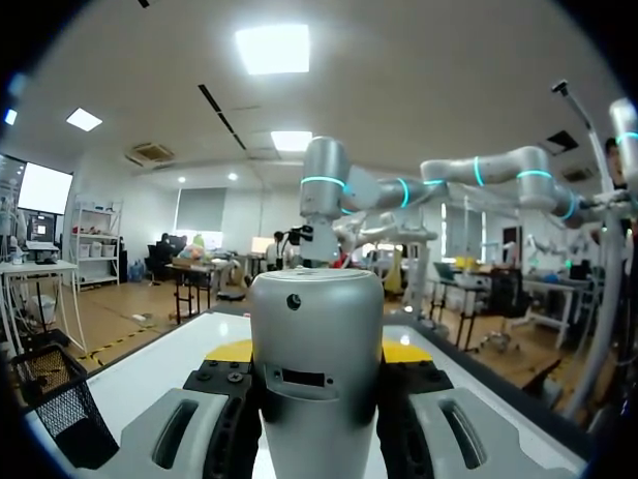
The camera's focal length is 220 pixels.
The camera's distance to the spot at pixel (434, 361) comes out to thirty-four centimetres.
The spot at pixel (434, 361) lies at a distance from the spot at pixel (210, 160) of about four hundred fifty-four centimetres.
Of the spot at pixel (158, 157) and the spot at pixel (417, 265), the more remote from the camera is the spot at pixel (158, 157).
In camera coordinates, the spot at pixel (154, 330) has a depth of one hundred seventy-five centimetres.
Measured point to point, the spot at pixel (158, 157) and the spot at pixel (417, 265) are four hundred eighty centimetres apart.
From the lens, the spot at pixel (310, 330) is about seven centimetres away.
Between the spot at pixel (310, 330) and the spot at pixel (462, 92), the distance is two hundred fifty-nine centimetres.
The distance from the camera to the spot at pixel (210, 160) is three hundred seventy-six centimetres.
